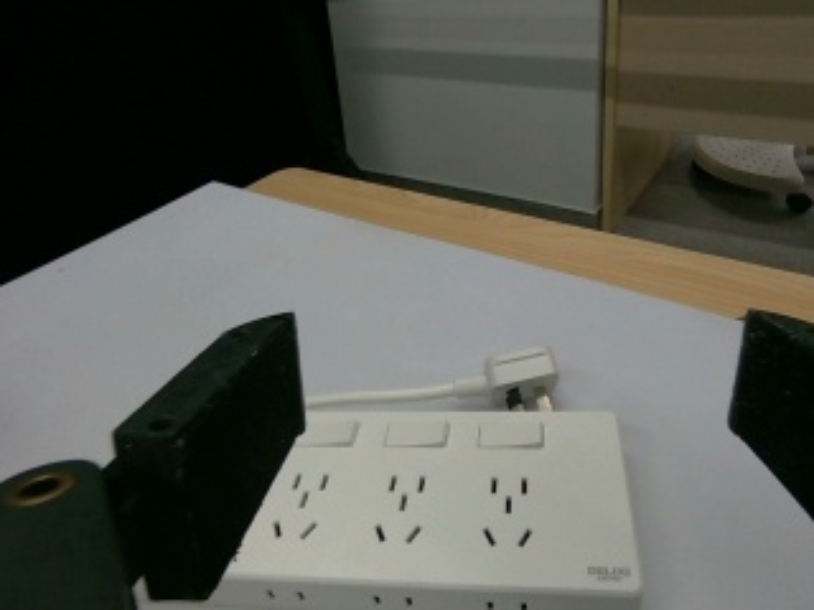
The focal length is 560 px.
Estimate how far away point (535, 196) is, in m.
1.610
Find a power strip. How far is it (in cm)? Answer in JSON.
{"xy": [454, 512], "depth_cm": 22.4}
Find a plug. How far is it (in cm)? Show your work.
Location: (520, 372)
Endpoints: (487, 378), (555, 378)
Size in the image = 555 - 487 = 68 px
Physical size ≈ 3.5 cm
Distance = focal length × physical size / size in the image = 560 × 3.5 / 68 = 28.8 cm
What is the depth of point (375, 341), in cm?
35.5
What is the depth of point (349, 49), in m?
1.595
